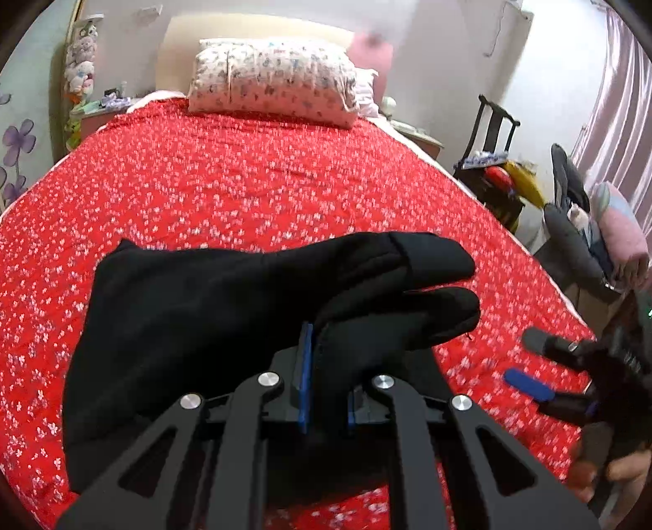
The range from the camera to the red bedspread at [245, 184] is 44.4 centimeters.
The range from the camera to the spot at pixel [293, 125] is 81.1 centimeters.
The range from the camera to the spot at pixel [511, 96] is 142.0 centimeters.
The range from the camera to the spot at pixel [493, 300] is 36.5 centimeters.
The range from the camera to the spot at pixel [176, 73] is 98.0 centimeters.
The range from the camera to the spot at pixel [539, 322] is 34.6 centimeters.
